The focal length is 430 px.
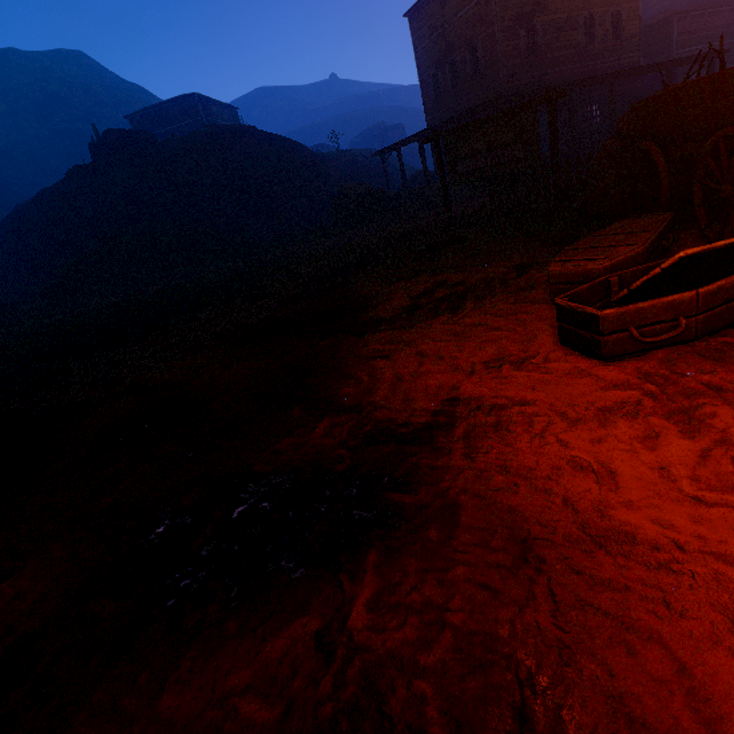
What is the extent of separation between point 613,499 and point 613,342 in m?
1.34

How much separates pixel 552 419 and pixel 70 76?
317 feet

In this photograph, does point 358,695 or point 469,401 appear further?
point 469,401

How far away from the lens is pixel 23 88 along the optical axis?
64.5m

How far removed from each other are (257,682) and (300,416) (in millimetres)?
1862

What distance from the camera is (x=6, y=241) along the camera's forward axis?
29.4 metres

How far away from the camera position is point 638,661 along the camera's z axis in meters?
1.24

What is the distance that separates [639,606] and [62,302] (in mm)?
22666

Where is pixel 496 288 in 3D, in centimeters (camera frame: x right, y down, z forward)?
(149, -91, 487)

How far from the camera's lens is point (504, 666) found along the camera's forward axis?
132cm

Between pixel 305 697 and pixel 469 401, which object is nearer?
pixel 305 697

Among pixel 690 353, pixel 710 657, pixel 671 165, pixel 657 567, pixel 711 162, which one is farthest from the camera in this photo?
pixel 671 165

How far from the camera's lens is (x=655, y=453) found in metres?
1.92

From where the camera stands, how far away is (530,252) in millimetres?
6329

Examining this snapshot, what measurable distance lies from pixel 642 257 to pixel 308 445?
3.35m

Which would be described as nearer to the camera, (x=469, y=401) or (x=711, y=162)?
(x=469, y=401)

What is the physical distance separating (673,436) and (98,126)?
281 ft

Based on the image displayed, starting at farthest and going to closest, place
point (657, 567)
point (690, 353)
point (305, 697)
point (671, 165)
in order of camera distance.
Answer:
point (671, 165)
point (690, 353)
point (657, 567)
point (305, 697)

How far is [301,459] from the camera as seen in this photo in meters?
2.64

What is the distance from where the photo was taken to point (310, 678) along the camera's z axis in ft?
4.69

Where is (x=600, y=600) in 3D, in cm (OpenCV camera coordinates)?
(76, 76, 141)

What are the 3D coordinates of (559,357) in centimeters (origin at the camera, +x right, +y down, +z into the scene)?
(136, -7, 301)

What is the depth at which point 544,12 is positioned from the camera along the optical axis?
21485 millimetres
